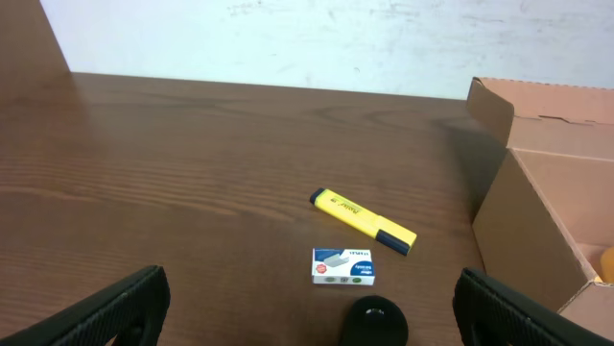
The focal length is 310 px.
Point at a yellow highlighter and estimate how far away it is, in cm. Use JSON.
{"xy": [371, 224], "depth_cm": 31.1}
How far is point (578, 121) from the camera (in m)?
0.37
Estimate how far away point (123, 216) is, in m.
0.33
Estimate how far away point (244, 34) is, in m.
0.56
